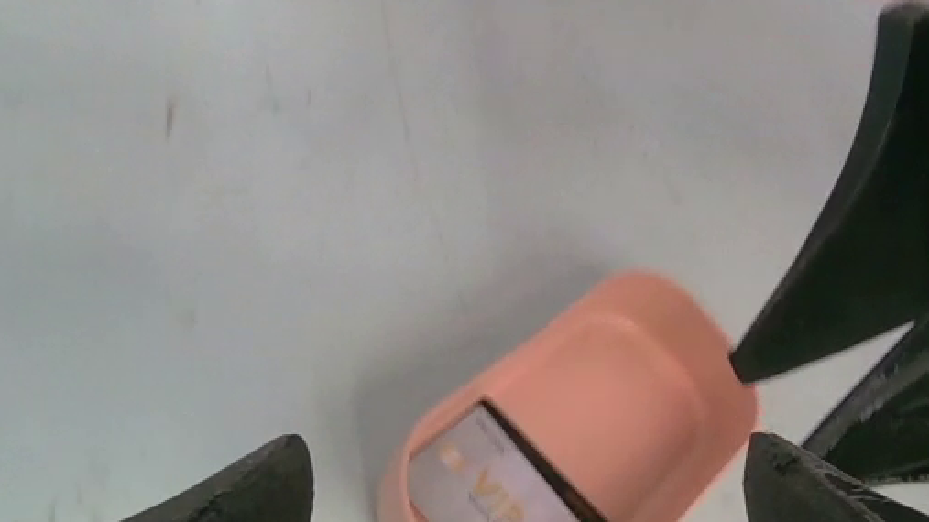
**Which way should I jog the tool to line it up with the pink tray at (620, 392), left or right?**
right

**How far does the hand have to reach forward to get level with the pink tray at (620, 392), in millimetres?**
about 154 mm

